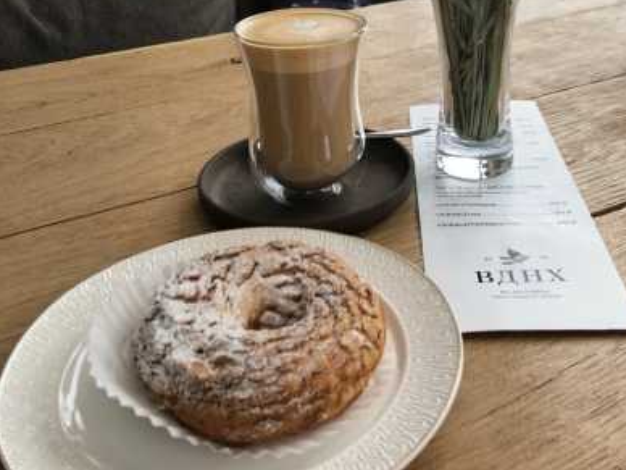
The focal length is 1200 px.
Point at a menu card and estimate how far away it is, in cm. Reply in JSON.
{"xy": [517, 239], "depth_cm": 73.1}
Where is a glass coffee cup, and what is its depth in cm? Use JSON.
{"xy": [304, 99], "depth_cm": 74.4}
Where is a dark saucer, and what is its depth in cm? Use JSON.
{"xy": [318, 212], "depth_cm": 75.1}
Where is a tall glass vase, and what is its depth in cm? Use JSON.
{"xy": [476, 31], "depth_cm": 75.4}
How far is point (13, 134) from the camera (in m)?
0.901
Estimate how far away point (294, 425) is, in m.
0.569
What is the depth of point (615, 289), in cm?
67.6
